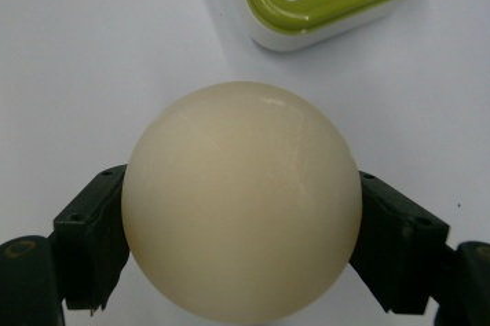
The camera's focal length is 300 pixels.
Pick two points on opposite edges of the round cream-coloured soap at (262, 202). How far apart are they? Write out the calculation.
Actual size ≈ 6.0 cm
Endpoints: (123, 202), (359, 202)
Size in the image = 359 - 123 = 236 px
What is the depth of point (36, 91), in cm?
17.4
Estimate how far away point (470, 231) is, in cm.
16.3
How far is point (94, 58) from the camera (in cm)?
17.5
